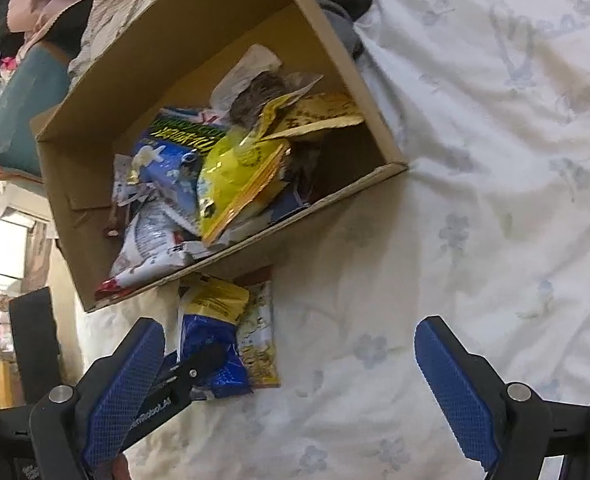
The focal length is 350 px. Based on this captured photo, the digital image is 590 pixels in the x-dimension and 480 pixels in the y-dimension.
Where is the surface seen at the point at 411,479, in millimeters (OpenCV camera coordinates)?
(72, 148, 170)

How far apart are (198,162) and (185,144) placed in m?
0.019

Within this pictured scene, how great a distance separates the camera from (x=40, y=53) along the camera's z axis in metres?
0.631

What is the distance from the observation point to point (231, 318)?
0.264 meters

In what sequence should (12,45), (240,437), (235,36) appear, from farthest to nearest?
(12,45) → (235,36) → (240,437)

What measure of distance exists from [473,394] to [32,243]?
3000mm

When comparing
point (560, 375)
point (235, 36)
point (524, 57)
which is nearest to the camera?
point (560, 375)

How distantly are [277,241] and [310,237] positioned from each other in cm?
3.0

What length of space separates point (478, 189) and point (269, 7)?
222 mm

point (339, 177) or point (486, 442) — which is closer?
point (486, 442)

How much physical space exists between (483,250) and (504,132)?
0.079 m

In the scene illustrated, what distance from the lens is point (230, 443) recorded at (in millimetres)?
249

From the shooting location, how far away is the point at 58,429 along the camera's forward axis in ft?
0.185

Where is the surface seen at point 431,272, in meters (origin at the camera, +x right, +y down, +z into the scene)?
(0.085, 0.021, 0.207)

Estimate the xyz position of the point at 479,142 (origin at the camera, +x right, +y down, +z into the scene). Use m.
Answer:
(0.120, -0.063, 0.199)

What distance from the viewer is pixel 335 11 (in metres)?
0.276

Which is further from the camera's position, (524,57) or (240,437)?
(240,437)

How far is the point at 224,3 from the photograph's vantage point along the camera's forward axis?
224 millimetres

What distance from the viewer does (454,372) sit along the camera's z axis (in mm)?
83

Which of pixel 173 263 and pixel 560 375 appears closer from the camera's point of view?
pixel 560 375

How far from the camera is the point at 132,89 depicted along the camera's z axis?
283mm

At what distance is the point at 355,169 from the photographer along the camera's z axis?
24.9 cm

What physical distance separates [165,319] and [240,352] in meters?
0.109
